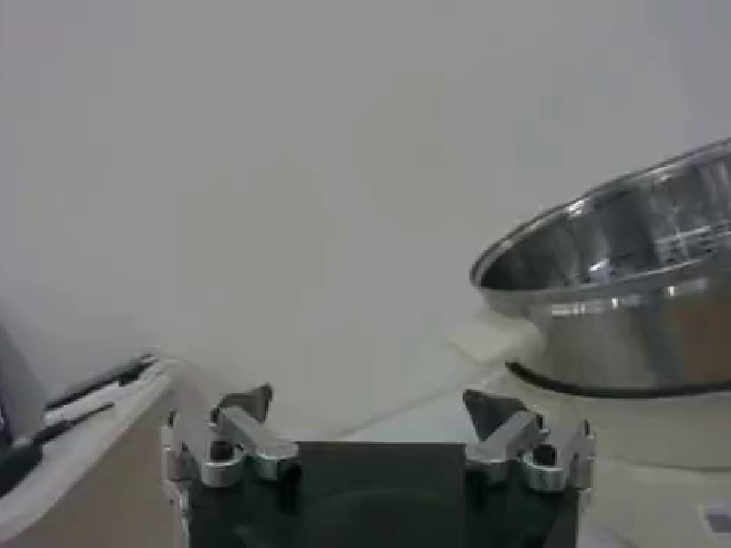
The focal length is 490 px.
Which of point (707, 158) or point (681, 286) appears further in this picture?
point (707, 158)

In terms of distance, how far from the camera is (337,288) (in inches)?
28.45

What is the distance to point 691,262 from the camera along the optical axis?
0.251 meters

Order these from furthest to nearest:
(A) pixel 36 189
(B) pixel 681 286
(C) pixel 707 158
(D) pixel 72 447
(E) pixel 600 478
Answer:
(A) pixel 36 189 → (D) pixel 72 447 → (C) pixel 707 158 → (E) pixel 600 478 → (B) pixel 681 286

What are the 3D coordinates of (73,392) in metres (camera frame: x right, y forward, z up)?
(-0.459, 0.749, -0.186)

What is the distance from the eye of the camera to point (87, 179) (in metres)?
0.713

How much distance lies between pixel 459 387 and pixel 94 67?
70.2 centimetres

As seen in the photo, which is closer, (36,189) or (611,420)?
(611,420)

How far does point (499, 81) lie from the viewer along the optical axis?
64.8 cm

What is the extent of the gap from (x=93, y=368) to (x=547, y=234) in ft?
2.317

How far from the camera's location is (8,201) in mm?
724

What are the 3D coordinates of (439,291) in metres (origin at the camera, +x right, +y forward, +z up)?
(0.107, 0.714, -0.025)

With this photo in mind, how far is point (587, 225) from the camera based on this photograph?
49.5 cm

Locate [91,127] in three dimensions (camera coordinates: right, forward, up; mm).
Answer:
(-400, 697, 214)

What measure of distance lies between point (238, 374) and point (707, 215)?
63.0cm

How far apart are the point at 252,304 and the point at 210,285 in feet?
0.229

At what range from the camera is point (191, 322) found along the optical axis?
0.748 m

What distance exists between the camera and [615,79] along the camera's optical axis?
2.084 ft

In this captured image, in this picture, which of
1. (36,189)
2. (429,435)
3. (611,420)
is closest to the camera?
(611,420)

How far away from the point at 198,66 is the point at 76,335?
460 millimetres

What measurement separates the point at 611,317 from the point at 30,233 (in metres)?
0.800

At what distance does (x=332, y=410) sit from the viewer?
765mm
